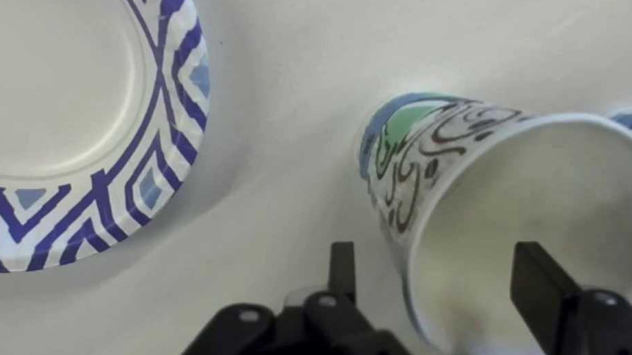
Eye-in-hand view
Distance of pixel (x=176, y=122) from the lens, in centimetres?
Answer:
19.5 cm
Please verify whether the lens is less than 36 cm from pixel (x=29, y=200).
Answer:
yes
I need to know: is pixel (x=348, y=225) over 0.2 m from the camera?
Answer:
yes
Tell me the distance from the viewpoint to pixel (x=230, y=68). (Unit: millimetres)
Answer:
220 mm
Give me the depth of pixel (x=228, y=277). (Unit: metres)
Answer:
0.253 m
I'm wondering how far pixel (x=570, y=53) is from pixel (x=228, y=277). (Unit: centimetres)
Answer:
20.3 cm
